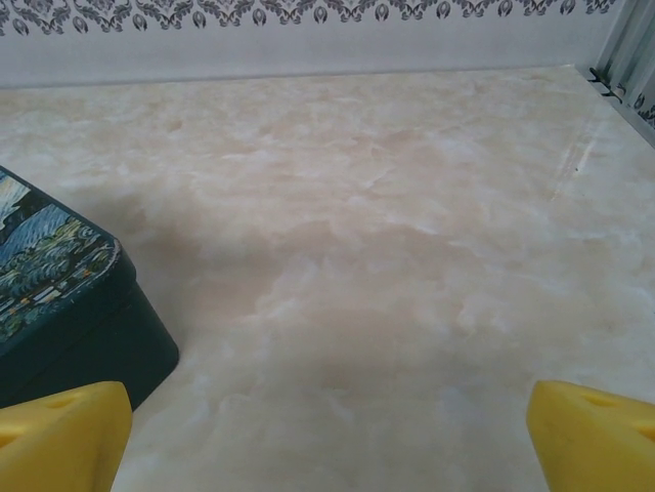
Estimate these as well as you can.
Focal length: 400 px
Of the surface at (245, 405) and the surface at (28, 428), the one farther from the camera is the surface at (245, 405).
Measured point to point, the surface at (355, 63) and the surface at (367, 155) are 16.8 centimeters apart.
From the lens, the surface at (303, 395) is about 17.9 centimeters away.
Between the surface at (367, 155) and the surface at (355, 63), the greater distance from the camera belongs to the surface at (355, 63).
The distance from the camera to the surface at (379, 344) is 19.4 centimeters.
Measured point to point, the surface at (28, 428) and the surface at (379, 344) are 14.7 centimeters apart.
